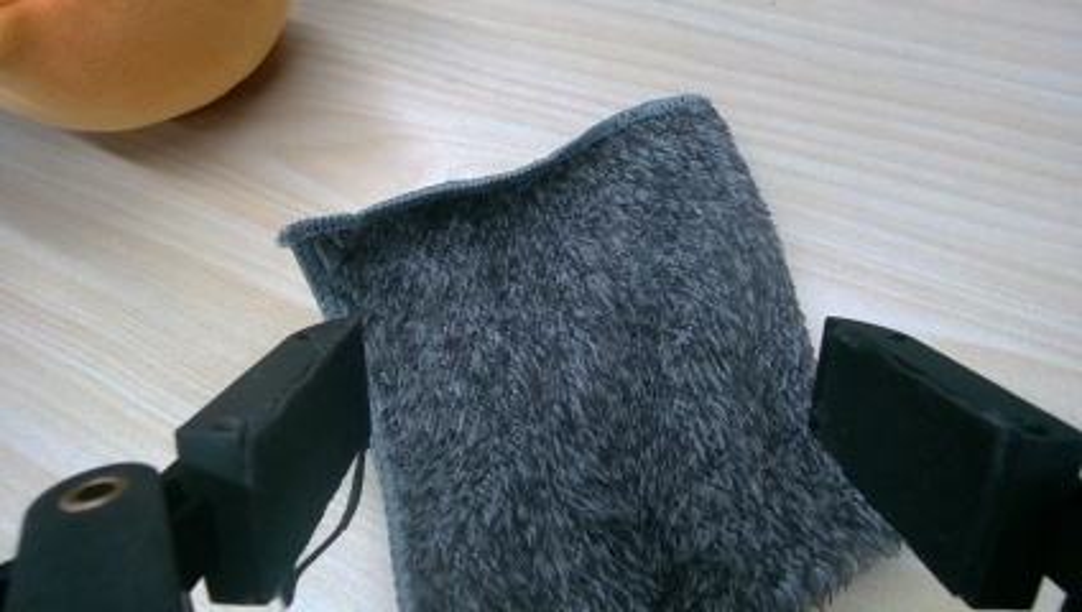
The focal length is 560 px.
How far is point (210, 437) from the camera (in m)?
0.063
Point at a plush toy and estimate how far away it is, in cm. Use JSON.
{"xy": [126, 49], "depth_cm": 17.9}
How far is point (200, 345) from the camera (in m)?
0.189
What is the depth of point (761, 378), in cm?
14.2
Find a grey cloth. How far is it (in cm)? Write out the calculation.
Position in the image: (575, 383)
Edges: (380, 475), (805, 330)
Apparent size = sqrt((805 - 380)**2 + (475 - 330)**2) = 449 px
True size ~ 12.2 cm
Distance = focal length * true size / apparent size = 560 * 12.2 / 449 = 15.2 cm
